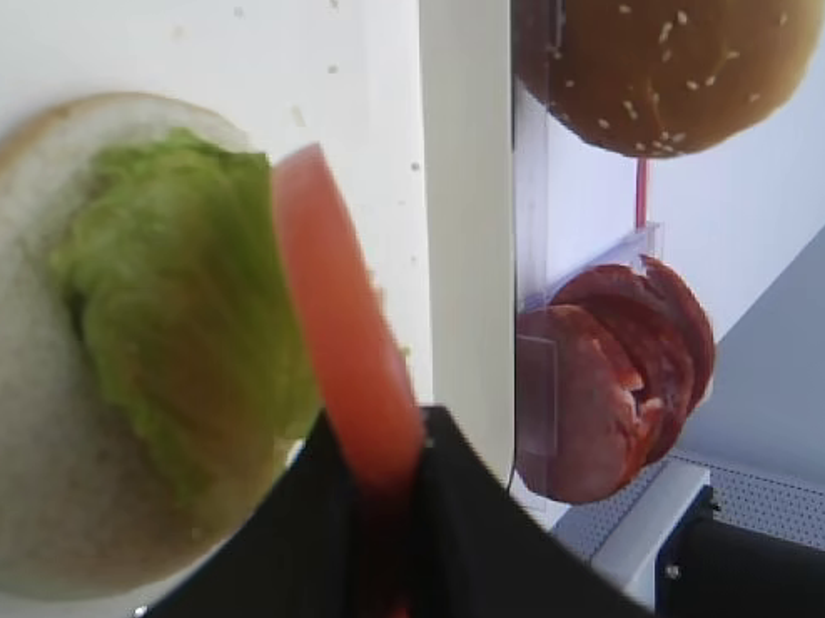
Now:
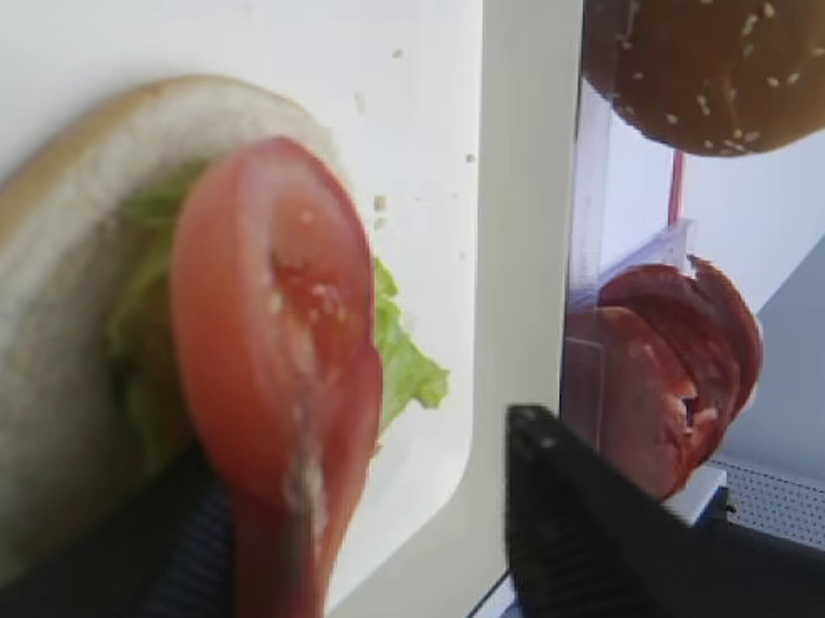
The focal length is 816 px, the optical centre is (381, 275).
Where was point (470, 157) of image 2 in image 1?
[415, 166]
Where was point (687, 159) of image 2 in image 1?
[650, 165]
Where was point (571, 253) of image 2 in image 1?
[518, 254]
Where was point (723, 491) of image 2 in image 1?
[707, 490]
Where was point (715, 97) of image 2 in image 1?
[640, 101]
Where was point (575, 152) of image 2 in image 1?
[512, 159]
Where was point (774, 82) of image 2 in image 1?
[693, 85]
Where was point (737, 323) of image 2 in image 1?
[688, 318]
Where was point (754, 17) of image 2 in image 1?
[669, 24]
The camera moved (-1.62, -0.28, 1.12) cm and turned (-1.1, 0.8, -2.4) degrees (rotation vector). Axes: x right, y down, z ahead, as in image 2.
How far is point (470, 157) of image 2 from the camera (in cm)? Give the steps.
In image 1: (415, 166)
Lens distortion: small
Corrected for the turn = (415, 166) rotated by (1.1, -0.8, 2.4) degrees = (409, 151)
Shift in x = 409 - 470 = -61 px
Pixels from centre = 409 - 381 = 28 px
Depth = (focal length * move right - pixels from centre * move ahead) / shift = (816 * (-1.62) - 28 * 1.12) / (-61) = (-1321.92 - 31.36) / (-61) = -1353.28 / (-61) = 22.2 cm
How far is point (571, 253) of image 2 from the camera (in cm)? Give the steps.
In image 1: (518, 254)
Lens distortion: small
Corrected for the turn = (518, 254) rotated by (1.1, -0.8, 2.4) degrees = (507, 244)
Shift in x = 507 - 571 = -64 px
Pixels from centre = 507 - 381 = 126 px
Depth = (focal length * move right - pixels from centre * move ahead) / shift = (816 * (-1.62) - 126 * 1.12) / (-64) = (-1321.92 - 141.12) / (-64) = -1463.04 / (-64) = 22.9 cm
